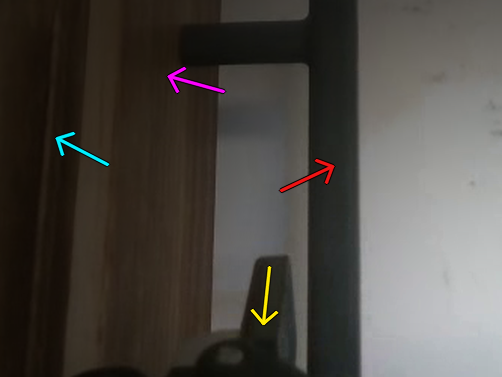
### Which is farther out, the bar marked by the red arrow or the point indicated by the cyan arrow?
The bar marked by the red arrow

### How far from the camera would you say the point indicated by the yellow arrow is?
14.6cm

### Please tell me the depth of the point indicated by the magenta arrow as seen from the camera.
27.5cm

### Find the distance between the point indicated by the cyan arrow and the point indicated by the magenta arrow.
6.6cm

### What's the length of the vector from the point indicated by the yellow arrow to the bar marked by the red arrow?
12.7cm

